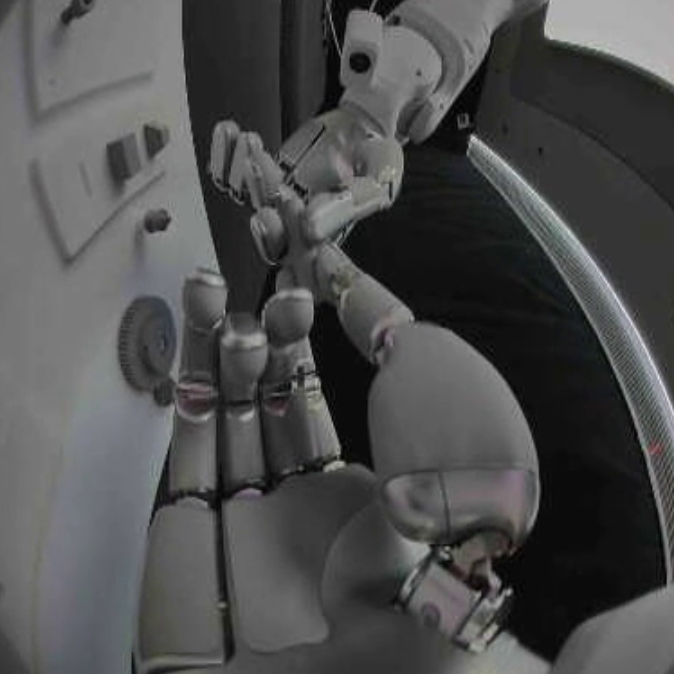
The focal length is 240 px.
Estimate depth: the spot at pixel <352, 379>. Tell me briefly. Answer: The spot at pixel <352, 379> sits about 80.2 cm away.
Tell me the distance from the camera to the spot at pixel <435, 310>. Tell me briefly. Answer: It's about 98.9 cm away.
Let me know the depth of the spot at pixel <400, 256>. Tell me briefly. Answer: That's 116.4 cm.
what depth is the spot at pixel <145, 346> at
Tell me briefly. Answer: I'd say 15.1 cm.
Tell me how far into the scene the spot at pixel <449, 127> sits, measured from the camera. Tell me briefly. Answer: Its depth is about 192.9 cm.
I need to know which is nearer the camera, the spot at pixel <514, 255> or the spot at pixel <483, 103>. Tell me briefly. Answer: The spot at pixel <514, 255> is the nearer one.
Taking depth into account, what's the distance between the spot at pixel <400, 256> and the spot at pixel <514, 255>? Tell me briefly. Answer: Just about 82.6 cm.
